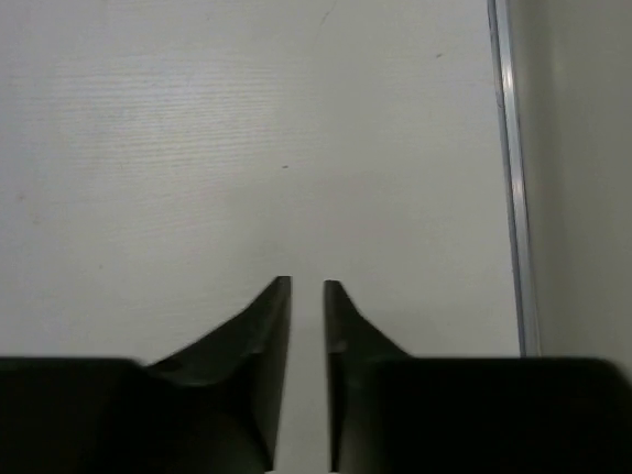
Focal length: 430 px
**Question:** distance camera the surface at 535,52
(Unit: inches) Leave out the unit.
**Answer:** 14.5

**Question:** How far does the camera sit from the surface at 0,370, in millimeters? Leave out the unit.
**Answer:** 35

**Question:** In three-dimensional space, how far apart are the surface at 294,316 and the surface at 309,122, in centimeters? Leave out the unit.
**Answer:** 16.0

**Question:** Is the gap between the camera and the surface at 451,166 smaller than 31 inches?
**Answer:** yes

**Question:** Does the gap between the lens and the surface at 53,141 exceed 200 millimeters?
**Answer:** yes

